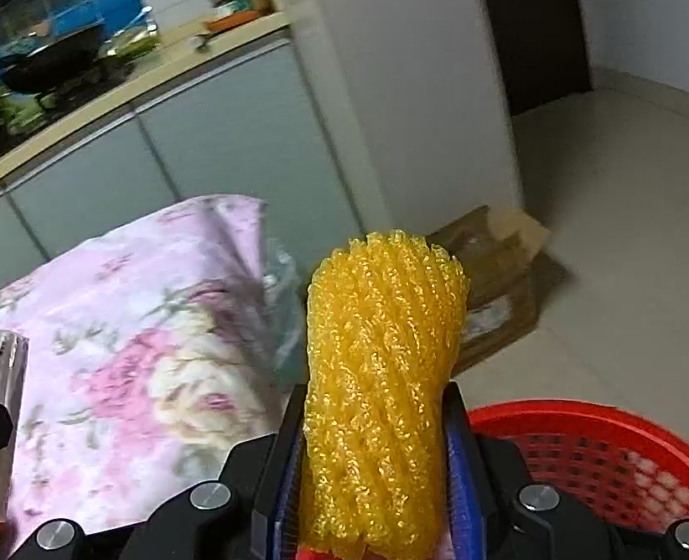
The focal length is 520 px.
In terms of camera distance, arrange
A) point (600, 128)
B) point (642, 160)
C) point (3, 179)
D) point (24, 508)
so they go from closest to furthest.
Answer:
point (24, 508) < point (3, 179) < point (642, 160) < point (600, 128)

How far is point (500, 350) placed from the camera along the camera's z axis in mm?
1126

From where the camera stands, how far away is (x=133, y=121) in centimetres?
103.8

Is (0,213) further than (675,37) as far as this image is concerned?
No

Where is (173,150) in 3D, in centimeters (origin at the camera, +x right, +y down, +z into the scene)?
(-39.0, -29.2, 110.5)

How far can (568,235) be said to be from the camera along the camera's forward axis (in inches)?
53.04

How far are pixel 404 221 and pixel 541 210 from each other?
61.6 cm

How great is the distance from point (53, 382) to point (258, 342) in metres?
0.174

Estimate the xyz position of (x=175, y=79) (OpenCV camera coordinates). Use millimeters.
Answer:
(-374, -437, 1029)

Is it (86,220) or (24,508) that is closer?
(24,508)

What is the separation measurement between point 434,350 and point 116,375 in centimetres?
29.6

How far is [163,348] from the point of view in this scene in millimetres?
353

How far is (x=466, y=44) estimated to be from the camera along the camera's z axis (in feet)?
3.003

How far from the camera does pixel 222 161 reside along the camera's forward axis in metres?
1.158

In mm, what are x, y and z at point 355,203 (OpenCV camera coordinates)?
(28, -193, 1291)

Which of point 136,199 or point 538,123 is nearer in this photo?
point 136,199

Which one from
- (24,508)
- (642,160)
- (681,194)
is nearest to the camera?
(24,508)

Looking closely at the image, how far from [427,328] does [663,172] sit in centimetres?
169.3

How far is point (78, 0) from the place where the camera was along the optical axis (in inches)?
50.36

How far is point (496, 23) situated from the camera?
1824mm

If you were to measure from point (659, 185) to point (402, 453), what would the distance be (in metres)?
1.633

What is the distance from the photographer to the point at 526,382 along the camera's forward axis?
3.392ft

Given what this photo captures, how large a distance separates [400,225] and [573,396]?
514mm
